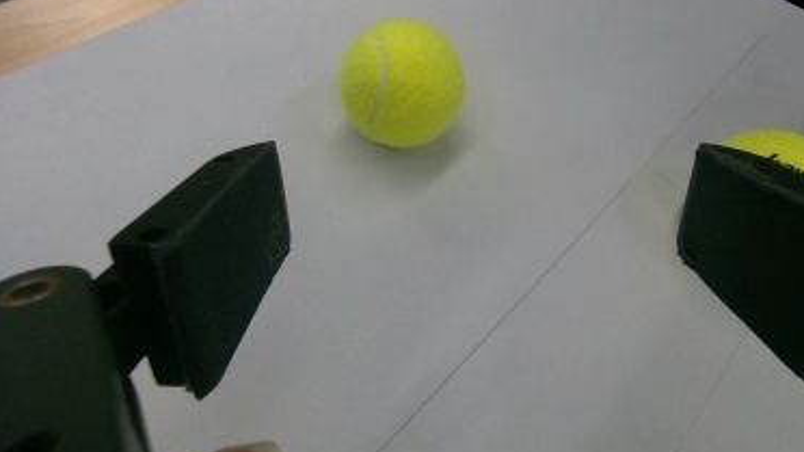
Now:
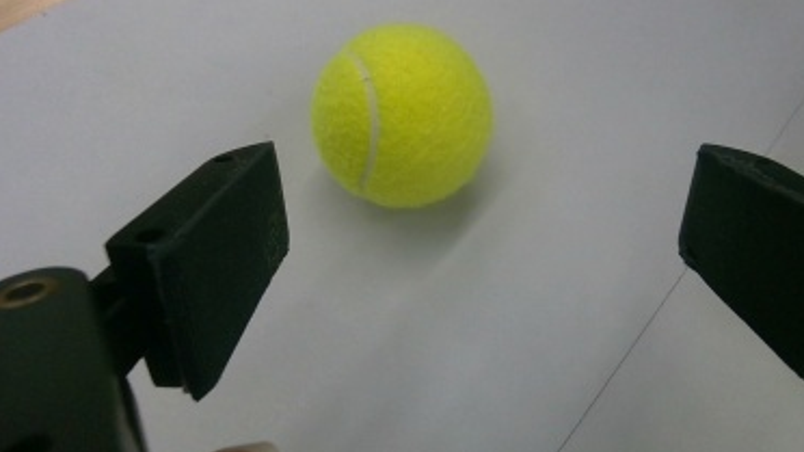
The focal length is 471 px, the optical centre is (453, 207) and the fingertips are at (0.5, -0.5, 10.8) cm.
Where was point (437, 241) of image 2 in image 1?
[424, 176]
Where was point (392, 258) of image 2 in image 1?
[390, 184]
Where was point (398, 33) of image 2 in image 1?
[402, 21]
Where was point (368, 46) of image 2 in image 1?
[381, 28]
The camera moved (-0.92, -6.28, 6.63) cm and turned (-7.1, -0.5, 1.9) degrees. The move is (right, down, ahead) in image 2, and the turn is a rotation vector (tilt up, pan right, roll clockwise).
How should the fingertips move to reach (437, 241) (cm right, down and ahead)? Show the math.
In image 1: (424, 176)
Lens distortion: small
Without the rotation = (424, 176) rotated by (7.1, 0.5, -1.9) degrees = (426, 118)
Disparity in y = 118 - 241 = -123 px
Pixels from centre = 118 - 207 = -89 px
Depth = (focal length * move down - pixels from centre * move ahead) / disparity = (471 * (-6.28) - (-89) * 6.63) / (-123) = (-2957.88 - (-590.07)) / (-123) = -2367.81 / (-123) = 19.3 cm
Right of the camera = (x - centre x) * depth / focal length = (437 - 453) * 19.3 / 471 = -0.7 cm
Down from the camera = (y - centre y) * depth / focal length = (241 - 207) * 19.3 / 471 = 1.4 cm
From the fingertips = (right, down, depth) - fingertips = (-0.7, 1.4, 19.3) - (0.5, -0.5, 10.8) = (-1.2, 1.9, 8.5) cm
Between the fingers? no
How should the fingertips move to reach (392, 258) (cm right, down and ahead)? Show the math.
In image 1: (390, 184)
Lens distortion: small
Without the rotation = (390, 184) rotated by (7.1, 0.5, -1.9) degrees = (392, 127)
Disparity in y = 127 - 258 = -131 px
Pixels from centre = 127 - 207 = -80 px
Depth = (focal length * move down - pixels from centre * move ahead) / disparity = (471 * (-6.28) - (-80) * 6.63) / (-131) = (-2957.88 - (-530.4)) / (-131) = -2427.48 / (-131) = 18.5 cm
Right of the camera = (x - centre x) * depth / focal length = (392 - 453) * 18.5 / 471 = -2.4 cm
Down from the camera = (y - centre y) * depth / focal length = (258 - 207) * 18.5 / 471 = 2.0 cm
From the fingertips = (right, down, depth) - fingertips = (-2.4, 2.0, 18.5) - (0.5, -0.5, 10.8) = (-2.9, 2.5, 7.7) cm
Between the fingers? no
